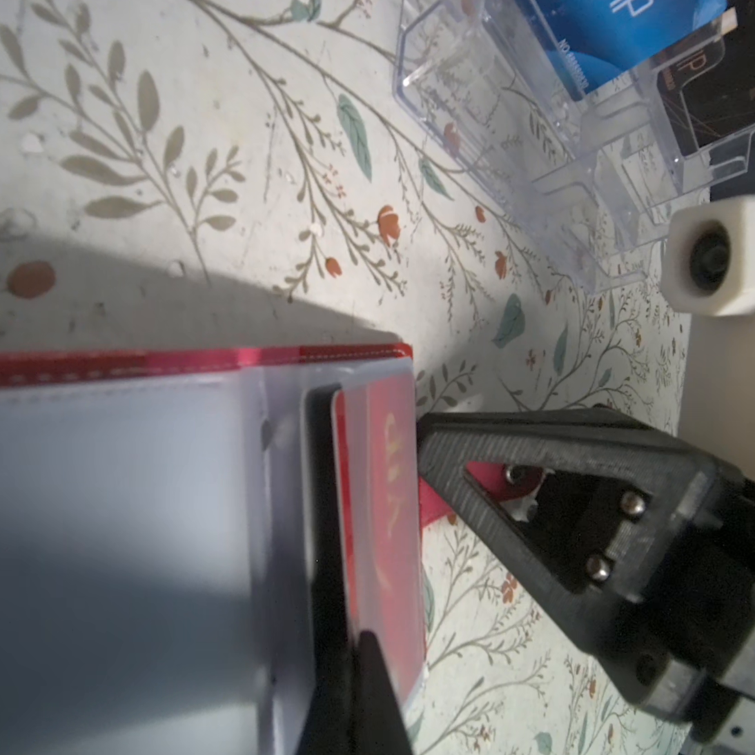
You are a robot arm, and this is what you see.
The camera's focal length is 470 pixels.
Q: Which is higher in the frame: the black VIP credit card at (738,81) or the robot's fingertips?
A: The black VIP credit card at (738,81).
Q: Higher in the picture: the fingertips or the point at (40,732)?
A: The fingertips.
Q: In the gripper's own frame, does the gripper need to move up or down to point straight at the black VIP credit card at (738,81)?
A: Up.
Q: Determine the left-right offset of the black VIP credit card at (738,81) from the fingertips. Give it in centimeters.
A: 17.7 cm right.
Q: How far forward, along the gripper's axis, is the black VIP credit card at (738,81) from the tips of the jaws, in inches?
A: Approx. 7.3 in.
